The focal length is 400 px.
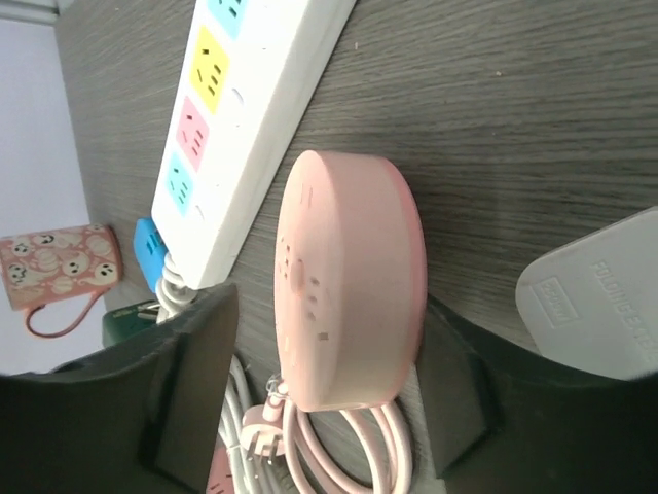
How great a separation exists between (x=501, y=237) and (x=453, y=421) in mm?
75

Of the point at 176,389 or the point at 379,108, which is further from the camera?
the point at 379,108

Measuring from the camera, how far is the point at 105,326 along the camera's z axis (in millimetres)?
400

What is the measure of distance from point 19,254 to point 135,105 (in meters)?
0.224

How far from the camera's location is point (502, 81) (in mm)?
133

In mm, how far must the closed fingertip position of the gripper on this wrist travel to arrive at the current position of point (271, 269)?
115

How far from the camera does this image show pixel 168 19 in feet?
0.964

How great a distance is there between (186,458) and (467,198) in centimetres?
12.3

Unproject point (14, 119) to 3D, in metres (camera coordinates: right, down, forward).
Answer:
(-0.453, -0.182, 0.572)

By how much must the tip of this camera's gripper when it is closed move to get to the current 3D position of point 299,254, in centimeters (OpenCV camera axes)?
(-0.9, -1.5, 0.0)

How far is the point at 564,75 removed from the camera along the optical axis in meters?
0.120

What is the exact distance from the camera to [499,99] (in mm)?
135

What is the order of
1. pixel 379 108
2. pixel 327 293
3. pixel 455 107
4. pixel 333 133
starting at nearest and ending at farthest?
1. pixel 327 293
2. pixel 455 107
3. pixel 379 108
4. pixel 333 133

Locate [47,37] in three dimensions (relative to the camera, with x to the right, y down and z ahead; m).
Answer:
(-0.410, -0.303, 0.578)

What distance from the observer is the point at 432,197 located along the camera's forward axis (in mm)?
162

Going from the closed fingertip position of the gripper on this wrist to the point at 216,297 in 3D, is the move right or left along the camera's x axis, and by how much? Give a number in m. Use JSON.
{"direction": "left", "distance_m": 0.032}

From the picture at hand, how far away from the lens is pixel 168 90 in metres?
0.317

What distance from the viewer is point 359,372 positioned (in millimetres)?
121

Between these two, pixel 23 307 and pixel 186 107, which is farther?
pixel 23 307

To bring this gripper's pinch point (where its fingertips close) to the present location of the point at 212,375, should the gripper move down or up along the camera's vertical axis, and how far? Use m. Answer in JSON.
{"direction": "down", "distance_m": 0.018}

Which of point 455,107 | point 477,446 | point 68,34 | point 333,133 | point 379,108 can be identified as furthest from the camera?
point 68,34

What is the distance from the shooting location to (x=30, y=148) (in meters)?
0.591

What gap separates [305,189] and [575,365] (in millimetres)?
104

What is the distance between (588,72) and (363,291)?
3.59 inches

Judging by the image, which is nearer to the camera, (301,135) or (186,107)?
(301,135)

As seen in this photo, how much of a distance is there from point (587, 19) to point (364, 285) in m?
0.099

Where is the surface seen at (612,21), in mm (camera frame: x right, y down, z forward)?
(77, -62, 110)
